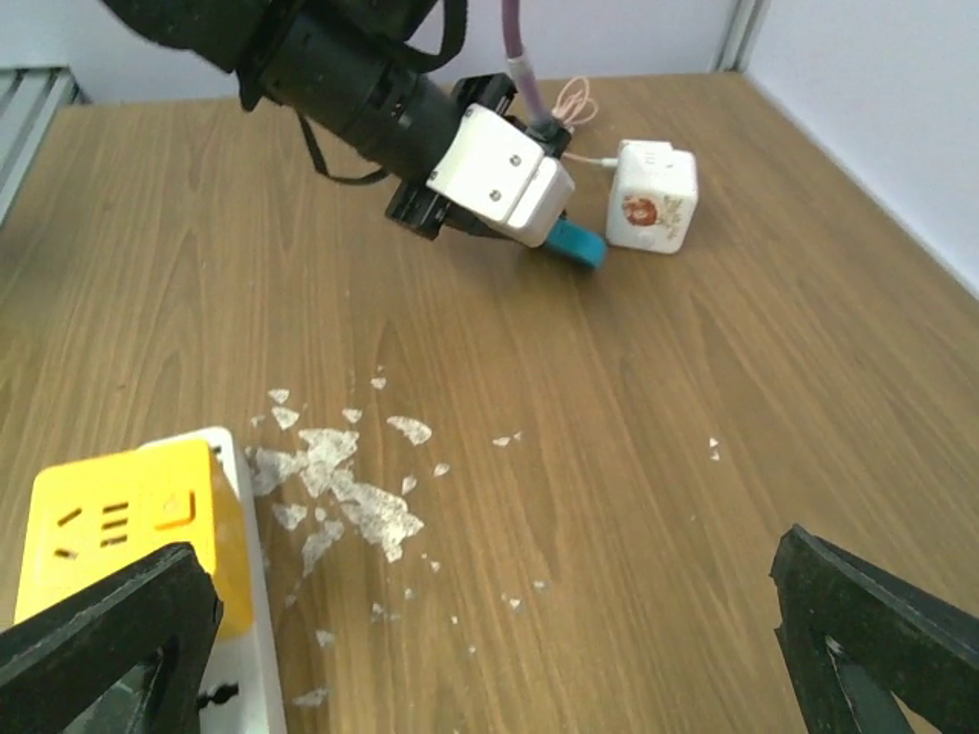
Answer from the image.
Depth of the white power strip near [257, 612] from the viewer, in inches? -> 10.0 inches.
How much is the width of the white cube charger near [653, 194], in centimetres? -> 6.1 centimetres.
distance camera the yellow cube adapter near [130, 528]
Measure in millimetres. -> 202 millimetres.
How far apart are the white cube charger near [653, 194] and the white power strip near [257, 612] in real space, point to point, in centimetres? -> 35.1 centimetres.
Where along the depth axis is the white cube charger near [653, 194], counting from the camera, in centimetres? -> 41.8 centimetres.
